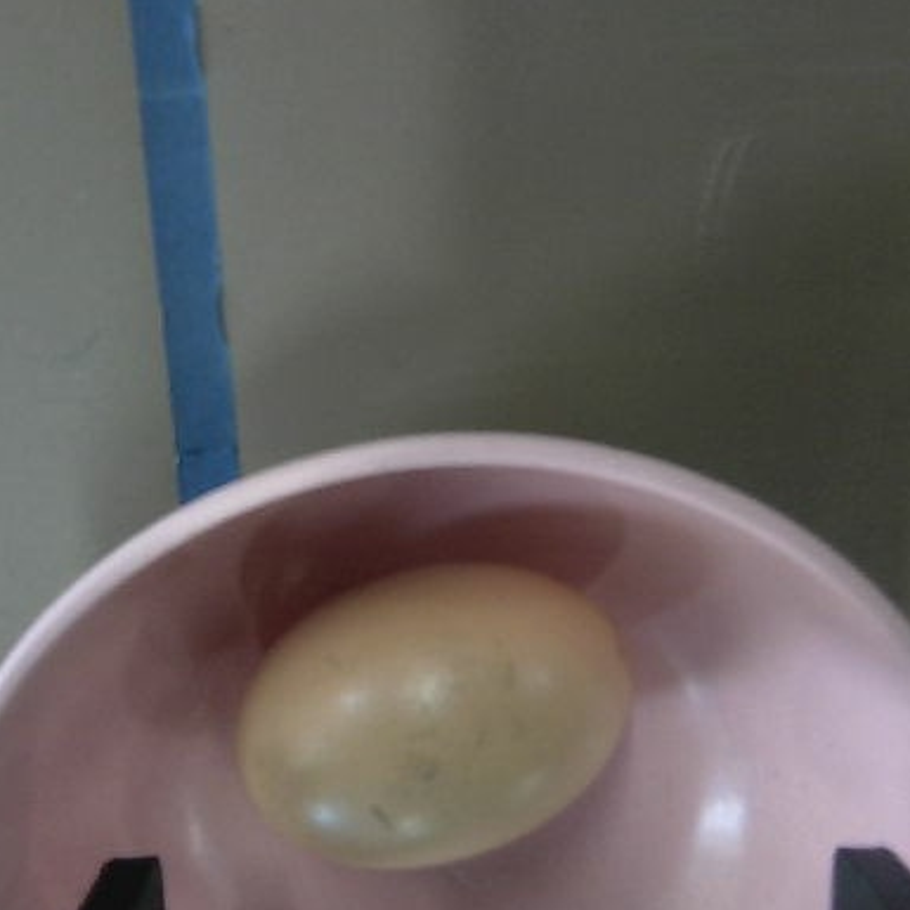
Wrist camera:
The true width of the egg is 6 cm.
